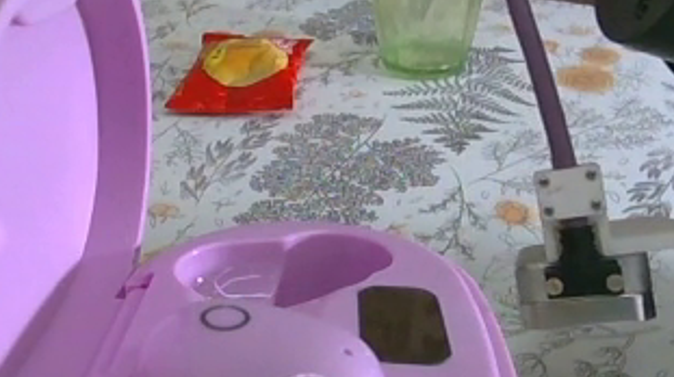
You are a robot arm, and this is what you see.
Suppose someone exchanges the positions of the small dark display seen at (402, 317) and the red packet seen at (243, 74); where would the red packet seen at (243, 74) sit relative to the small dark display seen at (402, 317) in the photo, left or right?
right

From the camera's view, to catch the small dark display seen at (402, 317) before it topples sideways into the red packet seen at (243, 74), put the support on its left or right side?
left

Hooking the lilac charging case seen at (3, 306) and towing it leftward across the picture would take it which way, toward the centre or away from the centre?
away from the centre

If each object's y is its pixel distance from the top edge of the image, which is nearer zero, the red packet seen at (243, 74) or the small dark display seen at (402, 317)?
the red packet

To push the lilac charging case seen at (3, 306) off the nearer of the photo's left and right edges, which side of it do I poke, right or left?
right

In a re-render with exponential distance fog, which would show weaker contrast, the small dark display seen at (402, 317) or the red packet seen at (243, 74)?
the red packet

